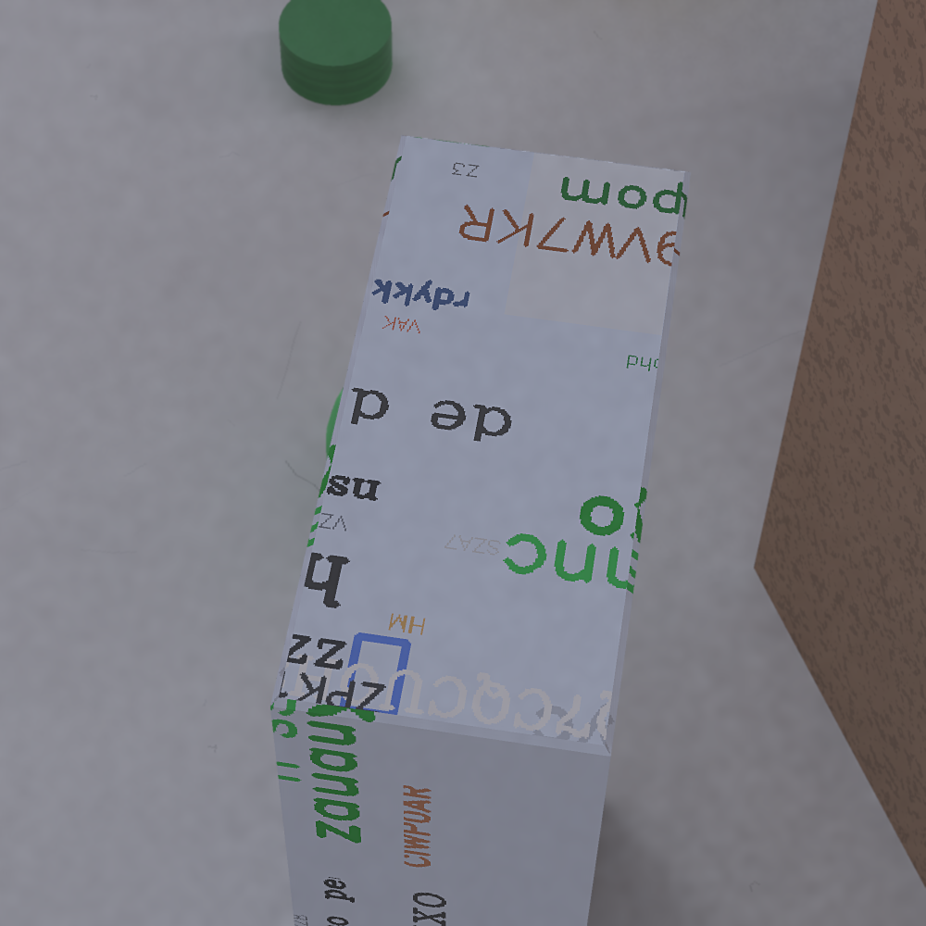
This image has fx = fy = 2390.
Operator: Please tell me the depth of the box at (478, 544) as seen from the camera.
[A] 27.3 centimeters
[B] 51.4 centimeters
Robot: [A] 27.3 centimeters
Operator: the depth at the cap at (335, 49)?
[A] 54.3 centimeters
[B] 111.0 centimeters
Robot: [A] 54.3 centimeters
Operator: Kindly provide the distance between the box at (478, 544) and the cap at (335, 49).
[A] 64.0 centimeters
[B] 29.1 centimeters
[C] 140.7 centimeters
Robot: [B] 29.1 centimeters
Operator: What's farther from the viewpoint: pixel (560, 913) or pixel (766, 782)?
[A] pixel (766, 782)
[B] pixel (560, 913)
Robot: [A] pixel (766, 782)
